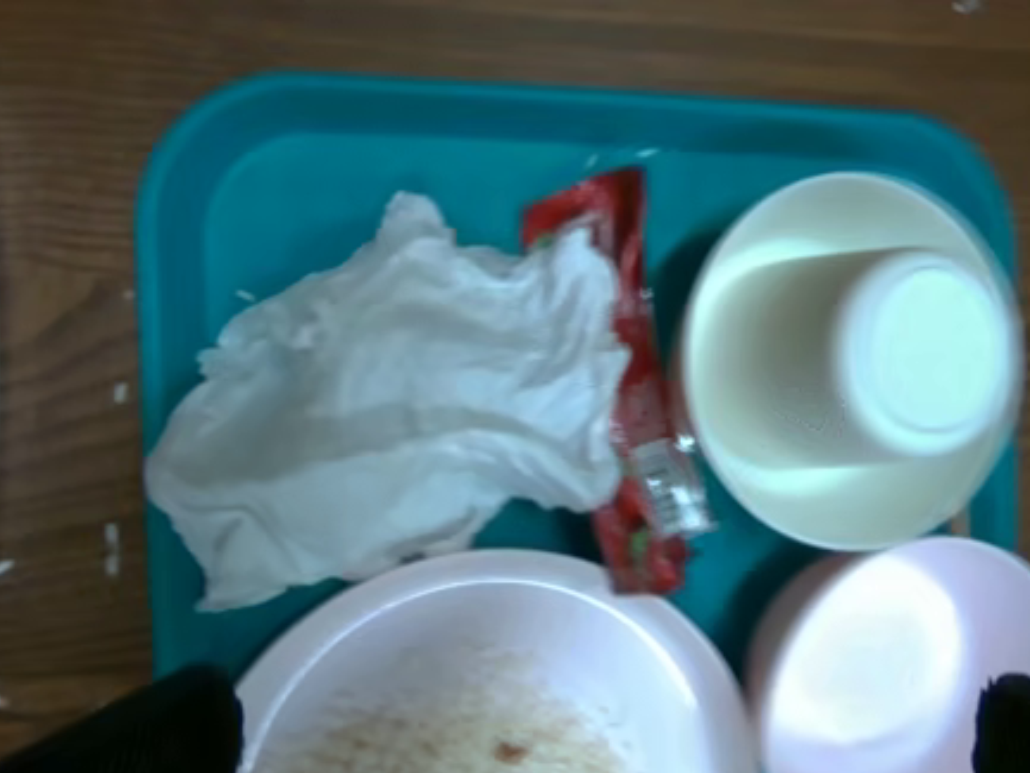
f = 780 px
Query: Putting the white cup and the red wrapper in a lunchbox without changing their sideways order in the image, on which side does the white cup end up: left or right?
Result: right
Query: Working up from the photo's lower edge, would the white cup be met later than the red wrapper?
Result: yes
Query: Stitching this image onto the right end of a panorama, would the white cup sit nearer the stitch line than the far edge?
Result: no
